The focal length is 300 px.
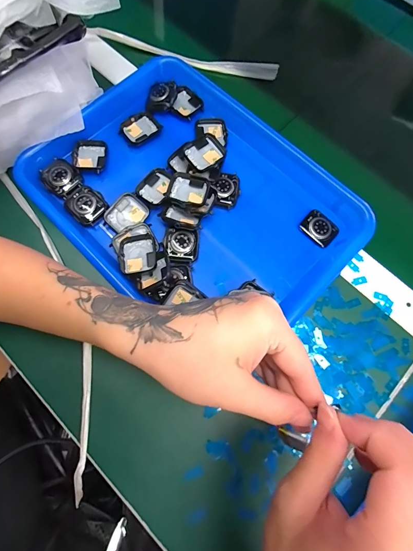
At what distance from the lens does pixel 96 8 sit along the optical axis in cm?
22.7

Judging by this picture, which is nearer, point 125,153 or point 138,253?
point 138,253

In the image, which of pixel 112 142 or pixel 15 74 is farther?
pixel 112 142

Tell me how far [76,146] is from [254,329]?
30.4cm

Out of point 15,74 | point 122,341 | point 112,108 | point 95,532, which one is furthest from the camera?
point 112,108

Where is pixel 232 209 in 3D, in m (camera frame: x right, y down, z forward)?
(0.028, -0.077, 0.341)

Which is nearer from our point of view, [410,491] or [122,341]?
[410,491]

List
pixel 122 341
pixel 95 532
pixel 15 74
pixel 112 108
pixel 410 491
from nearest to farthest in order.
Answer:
1. pixel 410 491
2. pixel 122 341
3. pixel 15 74
4. pixel 95 532
5. pixel 112 108

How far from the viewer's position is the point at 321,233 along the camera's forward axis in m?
0.34

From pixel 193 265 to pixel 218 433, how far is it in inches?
6.44

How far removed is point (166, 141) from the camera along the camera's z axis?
1.184 ft

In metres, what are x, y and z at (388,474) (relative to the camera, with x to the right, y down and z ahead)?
(0.085, 0.093, 0.153)

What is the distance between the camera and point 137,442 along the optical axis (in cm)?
28.9

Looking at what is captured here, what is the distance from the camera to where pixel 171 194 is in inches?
12.50

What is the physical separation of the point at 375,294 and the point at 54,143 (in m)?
0.39

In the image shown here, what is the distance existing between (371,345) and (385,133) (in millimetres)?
955

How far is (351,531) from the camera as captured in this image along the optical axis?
0.15 meters

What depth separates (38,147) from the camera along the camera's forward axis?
315mm

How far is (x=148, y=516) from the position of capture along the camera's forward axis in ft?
0.89

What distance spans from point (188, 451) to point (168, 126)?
354 millimetres

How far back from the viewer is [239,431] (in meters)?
0.29

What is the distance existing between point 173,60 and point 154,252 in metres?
0.25

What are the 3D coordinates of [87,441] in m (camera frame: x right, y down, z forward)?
(-0.111, 0.151, 0.280)
